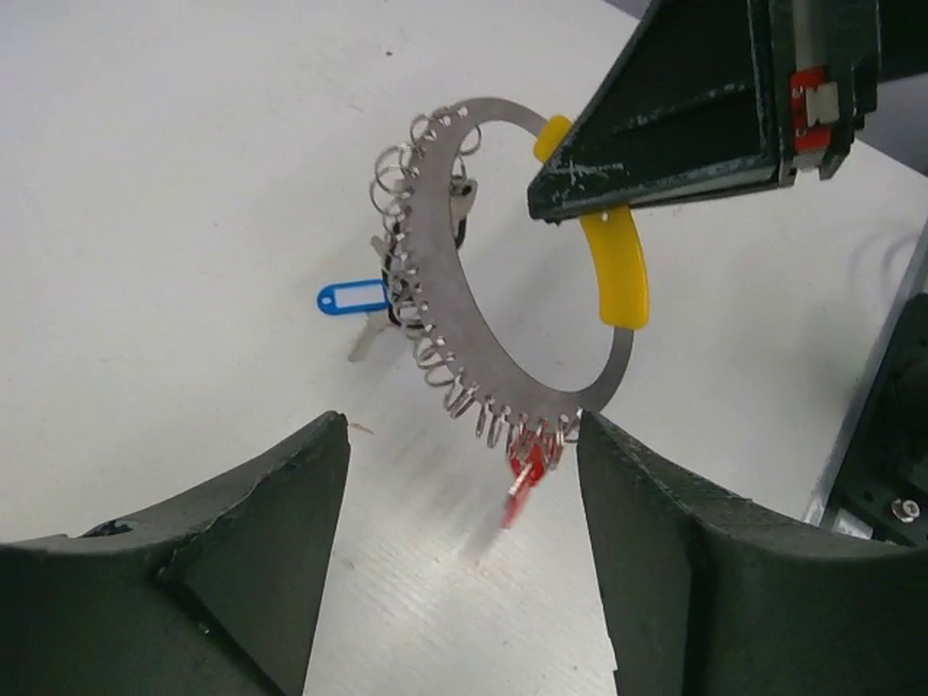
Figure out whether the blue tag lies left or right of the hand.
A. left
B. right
A. left
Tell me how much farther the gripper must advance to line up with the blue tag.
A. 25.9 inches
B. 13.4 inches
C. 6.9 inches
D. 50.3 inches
C. 6.9 inches
